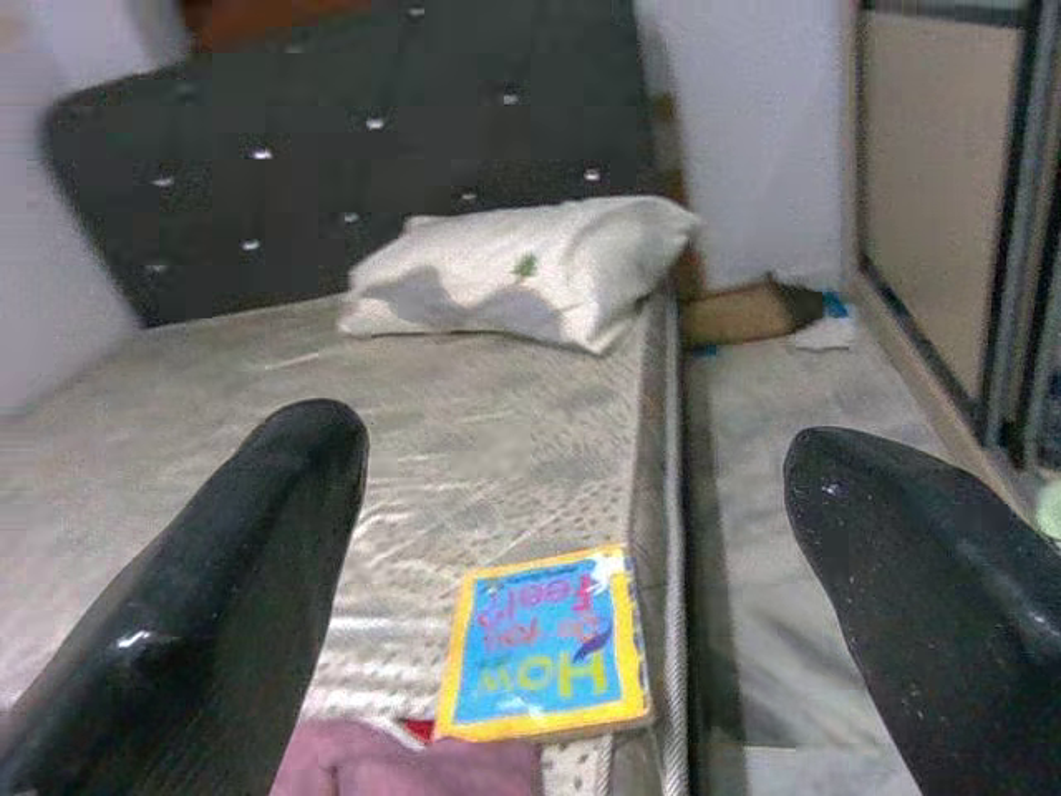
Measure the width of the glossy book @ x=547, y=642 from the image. 15.8 cm.
